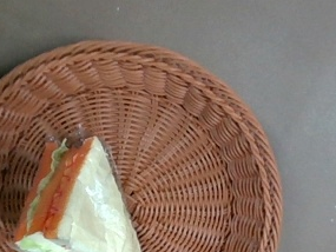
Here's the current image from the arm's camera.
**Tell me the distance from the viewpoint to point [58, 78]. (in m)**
0.392 m

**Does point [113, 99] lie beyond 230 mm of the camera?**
yes

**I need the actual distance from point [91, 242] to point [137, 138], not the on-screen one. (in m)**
0.115 m

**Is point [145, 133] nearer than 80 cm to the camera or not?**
yes

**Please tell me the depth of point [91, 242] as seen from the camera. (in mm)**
337 mm

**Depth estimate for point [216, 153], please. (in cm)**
43.1 cm

